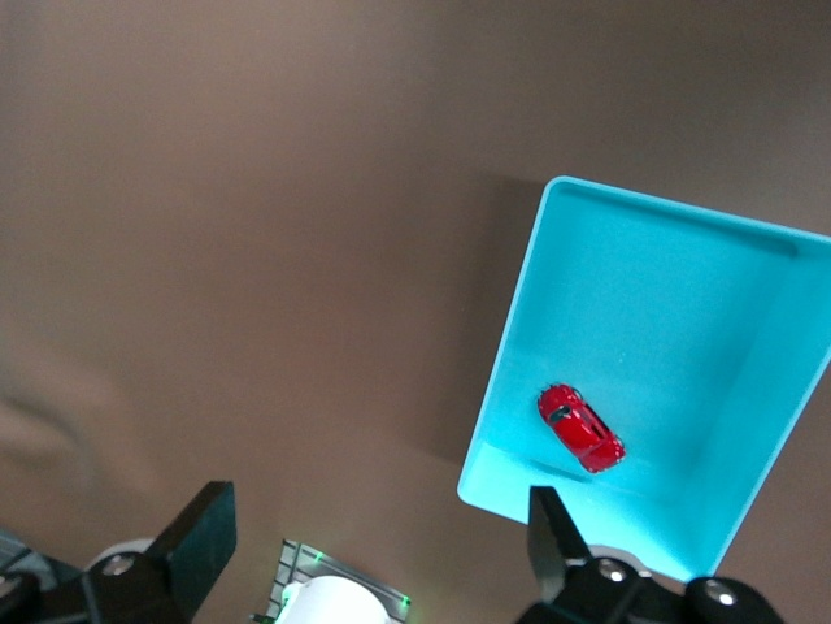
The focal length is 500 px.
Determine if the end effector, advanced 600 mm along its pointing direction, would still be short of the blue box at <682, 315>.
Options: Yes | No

No

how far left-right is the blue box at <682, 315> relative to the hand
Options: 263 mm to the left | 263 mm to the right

263 mm to the right

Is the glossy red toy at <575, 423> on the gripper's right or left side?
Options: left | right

right

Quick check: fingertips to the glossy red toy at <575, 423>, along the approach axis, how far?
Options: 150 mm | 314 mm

314 mm

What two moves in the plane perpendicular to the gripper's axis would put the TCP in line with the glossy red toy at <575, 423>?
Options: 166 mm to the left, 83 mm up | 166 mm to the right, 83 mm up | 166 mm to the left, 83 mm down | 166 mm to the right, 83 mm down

166 mm to the right, 83 mm down

